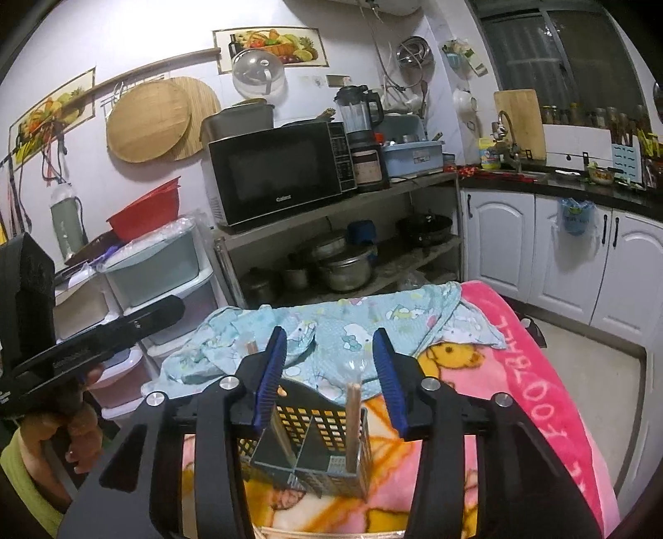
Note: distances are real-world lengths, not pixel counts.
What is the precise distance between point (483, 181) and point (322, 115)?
0.838 metres

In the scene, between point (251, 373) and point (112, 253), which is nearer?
point (251, 373)

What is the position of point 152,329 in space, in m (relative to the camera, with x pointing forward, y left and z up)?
(0.132, 0.113, -0.037)

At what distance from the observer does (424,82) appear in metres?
1.197

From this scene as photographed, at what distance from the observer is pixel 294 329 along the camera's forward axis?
0.494 metres

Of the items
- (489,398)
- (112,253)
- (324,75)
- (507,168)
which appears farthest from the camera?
(507,168)

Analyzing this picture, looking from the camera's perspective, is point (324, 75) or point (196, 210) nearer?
point (196, 210)

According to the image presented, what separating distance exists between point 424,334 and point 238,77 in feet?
3.962

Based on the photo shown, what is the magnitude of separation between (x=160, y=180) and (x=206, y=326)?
64.3 cm

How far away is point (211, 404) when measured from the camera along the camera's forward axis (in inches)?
2.51

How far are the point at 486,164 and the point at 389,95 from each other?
30.50 inches

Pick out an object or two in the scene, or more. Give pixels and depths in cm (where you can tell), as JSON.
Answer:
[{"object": "black microwave", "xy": [281, 174], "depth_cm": 71.7}, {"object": "metal shelf", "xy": [344, 198], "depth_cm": 86.0}, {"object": "pink cartoon-print blanket", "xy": [539, 373]}, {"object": "crumpled light-blue printed cloth", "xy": [352, 327], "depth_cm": 49.4}]

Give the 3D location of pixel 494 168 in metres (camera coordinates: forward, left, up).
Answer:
(1.311, -1.088, 0.677)

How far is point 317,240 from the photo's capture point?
1.072 meters

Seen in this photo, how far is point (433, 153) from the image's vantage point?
1.093 metres

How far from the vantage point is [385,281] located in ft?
3.354

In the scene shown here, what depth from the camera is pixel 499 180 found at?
96.1 centimetres

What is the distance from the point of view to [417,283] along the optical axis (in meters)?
1.103
